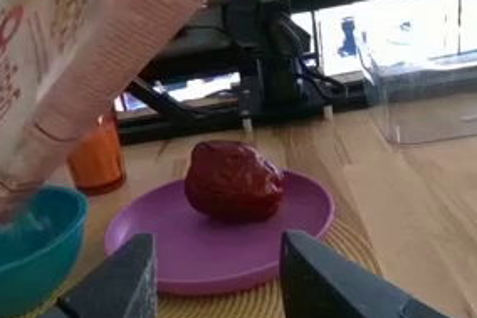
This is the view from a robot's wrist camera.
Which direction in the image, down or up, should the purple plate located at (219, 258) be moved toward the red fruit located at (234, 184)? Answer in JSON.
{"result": "up"}
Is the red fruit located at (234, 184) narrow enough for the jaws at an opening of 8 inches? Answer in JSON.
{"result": true}
